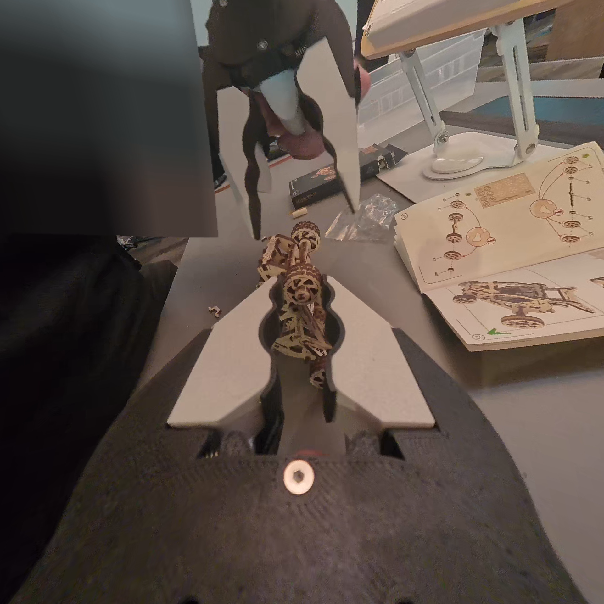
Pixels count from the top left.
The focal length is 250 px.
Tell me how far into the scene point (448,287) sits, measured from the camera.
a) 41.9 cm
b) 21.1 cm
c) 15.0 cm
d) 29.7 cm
b

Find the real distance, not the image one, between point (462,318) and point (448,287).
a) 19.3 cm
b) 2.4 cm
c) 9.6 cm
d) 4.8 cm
d

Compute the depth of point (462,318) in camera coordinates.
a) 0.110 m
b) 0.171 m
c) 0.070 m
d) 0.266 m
b

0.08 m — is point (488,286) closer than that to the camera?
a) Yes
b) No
b

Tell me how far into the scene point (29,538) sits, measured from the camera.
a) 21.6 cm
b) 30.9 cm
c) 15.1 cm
a

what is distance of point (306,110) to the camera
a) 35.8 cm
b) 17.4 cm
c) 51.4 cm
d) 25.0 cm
b

